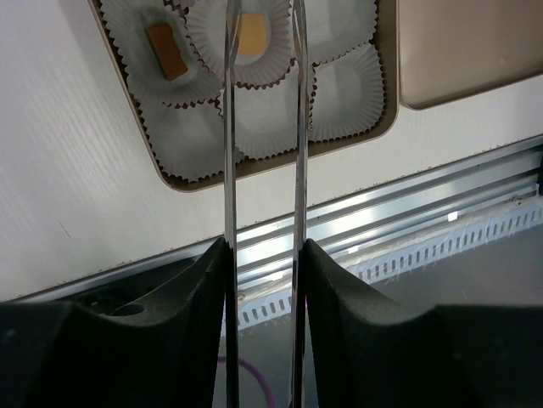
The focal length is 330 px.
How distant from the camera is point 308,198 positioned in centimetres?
33.4

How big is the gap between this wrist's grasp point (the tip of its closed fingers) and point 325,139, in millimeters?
152

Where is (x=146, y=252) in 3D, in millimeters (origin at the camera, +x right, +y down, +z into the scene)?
(-121, 45, 318)

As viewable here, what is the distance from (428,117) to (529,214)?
0.733 ft

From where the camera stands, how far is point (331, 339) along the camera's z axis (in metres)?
0.07

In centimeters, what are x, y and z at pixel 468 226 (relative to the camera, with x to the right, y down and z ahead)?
(24.2, 2.5, 40.6)

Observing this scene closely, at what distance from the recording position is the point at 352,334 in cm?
5.9

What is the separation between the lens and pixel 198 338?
0.246ft

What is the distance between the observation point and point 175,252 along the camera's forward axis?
32.6 centimetres

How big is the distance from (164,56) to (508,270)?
1.671 feet

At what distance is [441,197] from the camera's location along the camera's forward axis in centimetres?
37.6

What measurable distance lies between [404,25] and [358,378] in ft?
0.99

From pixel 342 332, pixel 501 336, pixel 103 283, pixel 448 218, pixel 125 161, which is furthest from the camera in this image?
pixel 448 218

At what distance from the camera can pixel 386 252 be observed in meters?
0.39

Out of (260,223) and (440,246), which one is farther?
(440,246)

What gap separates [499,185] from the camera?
0.39 meters

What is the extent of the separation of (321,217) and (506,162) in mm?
225

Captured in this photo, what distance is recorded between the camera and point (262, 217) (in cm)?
33.1

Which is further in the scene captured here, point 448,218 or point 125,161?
point 448,218

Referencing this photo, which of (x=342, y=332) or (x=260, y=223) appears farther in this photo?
(x=260, y=223)

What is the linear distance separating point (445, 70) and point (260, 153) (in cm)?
19.3

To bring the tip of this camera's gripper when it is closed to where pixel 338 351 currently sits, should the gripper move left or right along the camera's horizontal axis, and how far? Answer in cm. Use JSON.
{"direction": "right", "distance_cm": 1.7}

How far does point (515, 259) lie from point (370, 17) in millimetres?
401

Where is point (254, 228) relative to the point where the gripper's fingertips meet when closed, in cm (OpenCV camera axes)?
(-1.4, 0.4, 18.5)

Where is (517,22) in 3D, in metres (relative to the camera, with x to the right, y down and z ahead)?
(0.225, -0.168, 0.303)

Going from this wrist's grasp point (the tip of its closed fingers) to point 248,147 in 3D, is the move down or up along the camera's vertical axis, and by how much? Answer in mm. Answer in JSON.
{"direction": "up", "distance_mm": 65}

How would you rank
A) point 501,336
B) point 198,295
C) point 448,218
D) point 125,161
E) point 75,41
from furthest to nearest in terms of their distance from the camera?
point 448,218, point 125,161, point 75,41, point 198,295, point 501,336
